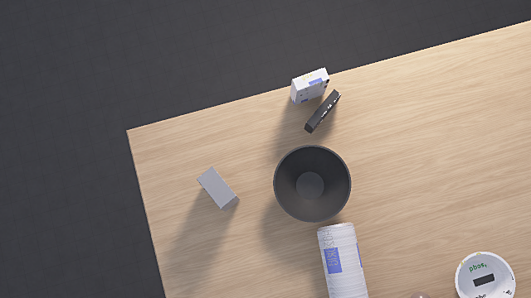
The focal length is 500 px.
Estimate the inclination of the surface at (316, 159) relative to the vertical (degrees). 41 deg
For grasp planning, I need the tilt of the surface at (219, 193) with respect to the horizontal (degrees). 0 deg
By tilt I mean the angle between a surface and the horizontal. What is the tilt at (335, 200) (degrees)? 52 deg
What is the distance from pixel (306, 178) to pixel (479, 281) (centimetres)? 29 centimetres
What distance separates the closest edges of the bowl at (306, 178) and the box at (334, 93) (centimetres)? 2 centimetres
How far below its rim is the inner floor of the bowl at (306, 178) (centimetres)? 4 centimetres
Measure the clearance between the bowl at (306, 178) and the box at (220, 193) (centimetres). 5 centimetres
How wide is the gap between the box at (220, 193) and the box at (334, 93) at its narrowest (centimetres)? 14 centimetres
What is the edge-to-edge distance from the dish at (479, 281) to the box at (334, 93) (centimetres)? 28 centimetres
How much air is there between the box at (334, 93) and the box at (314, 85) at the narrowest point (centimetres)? 1 centimetre
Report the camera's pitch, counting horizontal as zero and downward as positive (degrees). 80 deg
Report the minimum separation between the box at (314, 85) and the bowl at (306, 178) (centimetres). 7 centimetres
